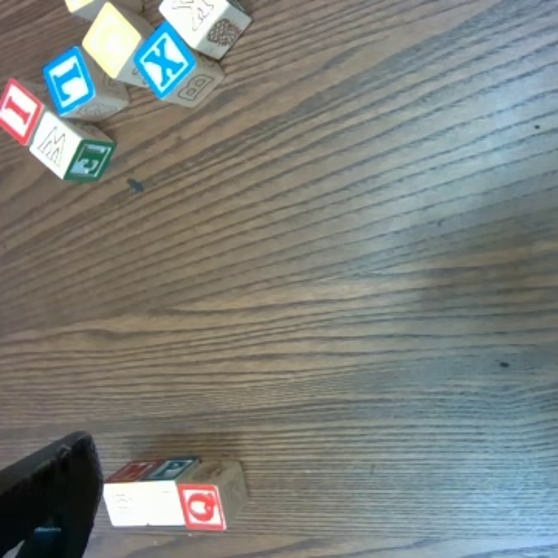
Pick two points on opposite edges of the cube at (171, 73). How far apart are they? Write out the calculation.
Actual span ~ 2.9 cm
Edge pixels: (155, 92), (192, 51)
Span in pixels = sqrt((192 - 155)**2 + (92 - 51)**2) = 55 px
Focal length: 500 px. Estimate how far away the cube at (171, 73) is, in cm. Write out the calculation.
Depth = focal length * actual span / span in pixels = 500 * 2.9 / 55 = 26.4 cm
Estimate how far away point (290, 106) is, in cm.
28.0
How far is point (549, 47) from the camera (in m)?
0.24
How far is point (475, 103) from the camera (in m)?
0.25
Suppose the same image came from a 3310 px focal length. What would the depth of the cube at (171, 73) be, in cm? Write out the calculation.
Depth = focal length * actual span / span in pixels = 3310 * 2.9 / 55 = 174.5 cm
